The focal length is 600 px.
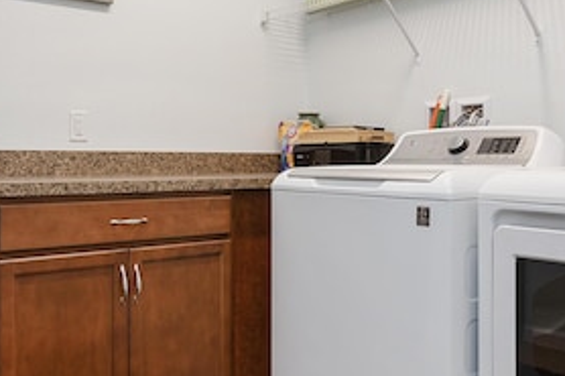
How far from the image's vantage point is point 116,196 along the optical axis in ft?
6.00

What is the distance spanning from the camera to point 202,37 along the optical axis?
2615mm

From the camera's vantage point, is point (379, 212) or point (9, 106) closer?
point (379, 212)

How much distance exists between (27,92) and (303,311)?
49.7 inches

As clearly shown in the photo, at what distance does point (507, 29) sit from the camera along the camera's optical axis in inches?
85.2

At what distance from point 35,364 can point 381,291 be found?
0.99m

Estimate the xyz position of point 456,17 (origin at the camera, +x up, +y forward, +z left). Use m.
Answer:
(0.66, 2.32, -0.65)

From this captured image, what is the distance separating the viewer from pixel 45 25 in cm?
216

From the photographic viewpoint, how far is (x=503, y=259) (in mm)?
1456

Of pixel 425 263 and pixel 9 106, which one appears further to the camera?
pixel 9 106

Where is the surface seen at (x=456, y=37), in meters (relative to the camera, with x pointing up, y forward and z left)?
(0.58, 2.32, -0.65)

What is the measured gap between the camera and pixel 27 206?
1656 mm

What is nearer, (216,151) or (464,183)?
(464,183)

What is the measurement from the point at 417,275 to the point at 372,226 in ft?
0.61

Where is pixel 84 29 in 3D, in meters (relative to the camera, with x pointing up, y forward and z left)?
(0.62, 2.25, 0.78)

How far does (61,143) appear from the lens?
2.22 metres

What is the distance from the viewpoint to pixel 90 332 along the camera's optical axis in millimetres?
1790

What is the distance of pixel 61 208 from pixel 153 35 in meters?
1.02

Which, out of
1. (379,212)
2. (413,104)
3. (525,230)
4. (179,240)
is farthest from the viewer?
(413,104)

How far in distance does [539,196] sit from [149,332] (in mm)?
1205

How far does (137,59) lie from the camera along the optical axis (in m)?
2.41

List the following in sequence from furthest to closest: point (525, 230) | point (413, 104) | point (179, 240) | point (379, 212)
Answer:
point (413, 104) → point (179, 240) → point (379, 212) → point (525, 230)

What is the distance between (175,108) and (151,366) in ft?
3.61
